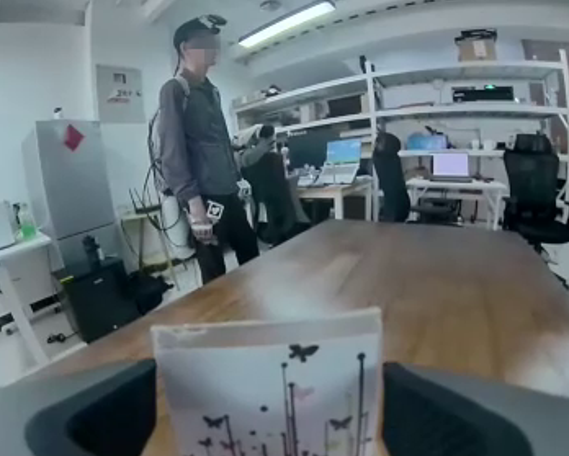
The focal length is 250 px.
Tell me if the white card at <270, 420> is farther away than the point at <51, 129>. No
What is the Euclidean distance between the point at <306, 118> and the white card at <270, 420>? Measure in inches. 131 in
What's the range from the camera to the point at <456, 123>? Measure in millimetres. 3096 mm
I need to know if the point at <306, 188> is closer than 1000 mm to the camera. No
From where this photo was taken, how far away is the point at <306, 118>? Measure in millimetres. 3042 mm
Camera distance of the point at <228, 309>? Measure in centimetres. 36 cm
